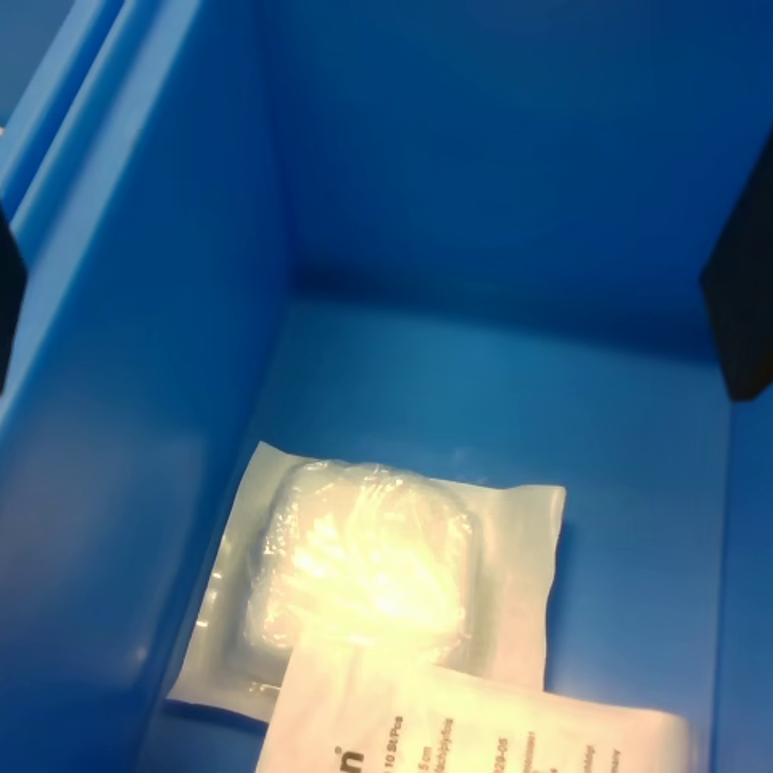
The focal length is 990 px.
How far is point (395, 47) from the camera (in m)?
0.236
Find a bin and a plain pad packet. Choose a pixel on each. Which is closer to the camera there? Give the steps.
Bin: at (408, 234), depth ≈ 29.1 cm
Plain pad packet: at (425, 570), depth ≈ 24.3 cm
Depths: 24.3 < 29.1
Answer: plain pad packet
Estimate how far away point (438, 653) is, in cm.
23.6
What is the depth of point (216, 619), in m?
0.257
